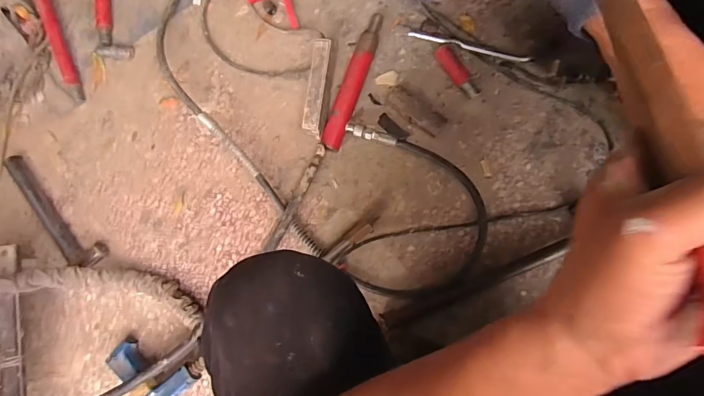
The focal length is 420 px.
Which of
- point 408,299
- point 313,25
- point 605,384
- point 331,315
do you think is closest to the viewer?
point 605,384

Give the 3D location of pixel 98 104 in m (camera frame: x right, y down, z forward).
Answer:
(-0.537, -0.198, 0.883)

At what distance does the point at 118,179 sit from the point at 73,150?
126 mm

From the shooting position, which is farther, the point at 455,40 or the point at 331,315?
the point at 455,40

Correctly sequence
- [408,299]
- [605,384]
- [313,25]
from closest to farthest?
[605,384], [408,299], [313,25]

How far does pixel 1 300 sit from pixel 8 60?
0.511m

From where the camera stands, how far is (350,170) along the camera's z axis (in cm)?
78.8

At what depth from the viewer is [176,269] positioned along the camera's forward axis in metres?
0.812

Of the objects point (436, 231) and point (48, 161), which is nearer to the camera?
point (436, 231)

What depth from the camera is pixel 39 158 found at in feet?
2.875

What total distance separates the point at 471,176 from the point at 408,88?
20.2 centimetres

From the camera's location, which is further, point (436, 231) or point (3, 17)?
point (3, 17)

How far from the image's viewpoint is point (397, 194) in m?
0.769

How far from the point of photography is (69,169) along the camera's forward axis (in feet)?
2.851

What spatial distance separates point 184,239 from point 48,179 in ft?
1.110

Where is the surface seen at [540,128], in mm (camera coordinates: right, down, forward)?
(338, -124, 756)

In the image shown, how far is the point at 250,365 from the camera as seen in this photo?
35.2 centimetres

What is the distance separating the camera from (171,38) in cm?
87.2

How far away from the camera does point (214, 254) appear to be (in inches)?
31.80

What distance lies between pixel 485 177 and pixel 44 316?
0.926m

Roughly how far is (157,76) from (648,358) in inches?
36.25

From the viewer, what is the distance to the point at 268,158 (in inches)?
32.02

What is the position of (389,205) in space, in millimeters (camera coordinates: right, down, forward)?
(69, 14, 768)
